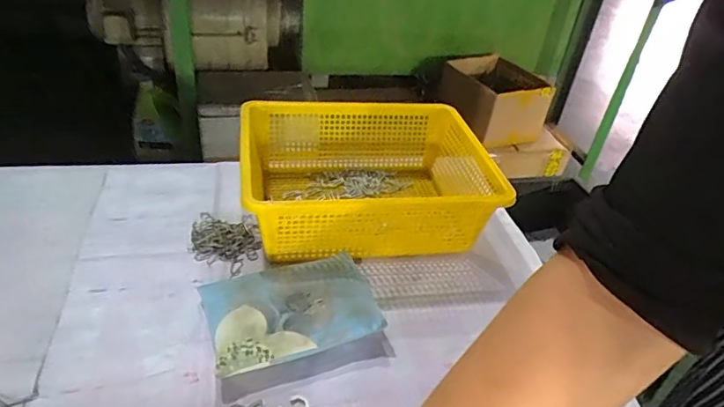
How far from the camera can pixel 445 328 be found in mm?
538

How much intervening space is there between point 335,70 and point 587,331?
1.751 meters

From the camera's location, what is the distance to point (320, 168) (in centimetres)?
74.6

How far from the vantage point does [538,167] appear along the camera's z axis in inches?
69.12

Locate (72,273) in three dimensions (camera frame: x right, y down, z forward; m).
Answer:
(-0.308, 0.075, 0.546)

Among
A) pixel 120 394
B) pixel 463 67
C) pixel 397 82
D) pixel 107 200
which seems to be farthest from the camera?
pixel 397 82

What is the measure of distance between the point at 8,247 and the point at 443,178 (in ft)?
1.823

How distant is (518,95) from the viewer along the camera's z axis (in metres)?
1.627

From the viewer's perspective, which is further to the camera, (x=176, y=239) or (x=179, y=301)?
(x=176, y=239)

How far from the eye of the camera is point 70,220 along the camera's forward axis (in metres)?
0.616

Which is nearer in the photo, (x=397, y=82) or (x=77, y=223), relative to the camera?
(x=77, y=223)

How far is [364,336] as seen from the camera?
1.629 feet

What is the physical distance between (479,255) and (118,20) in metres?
1.557

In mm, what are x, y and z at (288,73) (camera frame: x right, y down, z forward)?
(-270, -478, 1885)

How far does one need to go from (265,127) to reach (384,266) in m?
0.256

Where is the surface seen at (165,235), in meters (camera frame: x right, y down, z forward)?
(-0.233, 0.038, 0.608)

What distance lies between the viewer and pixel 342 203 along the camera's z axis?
0.530 metres

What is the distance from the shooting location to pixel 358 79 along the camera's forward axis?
1996mm

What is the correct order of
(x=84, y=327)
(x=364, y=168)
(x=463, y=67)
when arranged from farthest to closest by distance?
(x=463, y=67), (x=364, y=168), (x=84, y=327)

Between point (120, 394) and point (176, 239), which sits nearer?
point (120, 394)

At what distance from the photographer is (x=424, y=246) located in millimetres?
608

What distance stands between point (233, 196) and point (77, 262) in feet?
0.634

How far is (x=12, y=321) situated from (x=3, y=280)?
0.199 ft
